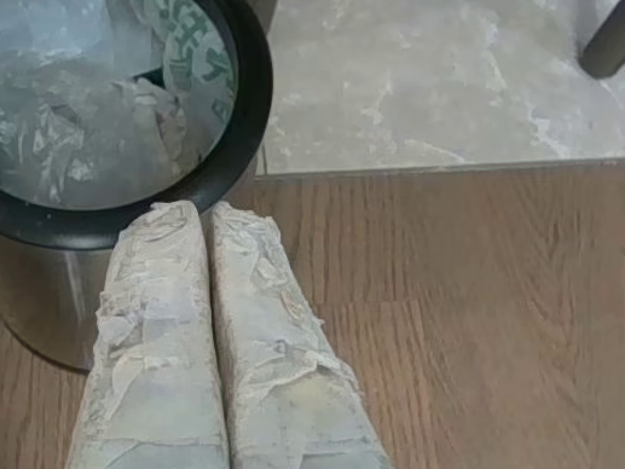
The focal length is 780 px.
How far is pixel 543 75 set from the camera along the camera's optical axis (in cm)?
86.7

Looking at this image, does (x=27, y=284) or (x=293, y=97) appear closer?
(x=27, y=284)

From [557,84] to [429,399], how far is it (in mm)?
355

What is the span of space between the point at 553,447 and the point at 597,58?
380 mm

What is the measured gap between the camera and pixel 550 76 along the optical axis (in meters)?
0.867

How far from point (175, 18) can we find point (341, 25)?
1.295 feet

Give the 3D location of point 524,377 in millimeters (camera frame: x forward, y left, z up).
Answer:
(754, -184, -130)

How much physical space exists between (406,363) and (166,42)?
383mm

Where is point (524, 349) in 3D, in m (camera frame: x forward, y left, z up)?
(0.762, -0.185, -0.106)

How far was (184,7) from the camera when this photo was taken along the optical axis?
0.477 meters

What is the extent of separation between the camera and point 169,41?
49.4 cm

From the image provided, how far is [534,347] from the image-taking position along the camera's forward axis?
0.765m

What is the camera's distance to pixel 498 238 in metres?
0.795

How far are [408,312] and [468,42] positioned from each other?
301mm

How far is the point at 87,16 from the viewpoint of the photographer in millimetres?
478

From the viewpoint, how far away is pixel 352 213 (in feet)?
2.552

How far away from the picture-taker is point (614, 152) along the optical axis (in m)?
0.846

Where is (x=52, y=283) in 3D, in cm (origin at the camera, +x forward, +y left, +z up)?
(42.7, 14.8, -2.8)

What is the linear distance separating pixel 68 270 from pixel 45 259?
18mm

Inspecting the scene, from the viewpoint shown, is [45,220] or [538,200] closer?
[45,220]

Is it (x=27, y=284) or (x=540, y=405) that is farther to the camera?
(x=540, y=405)
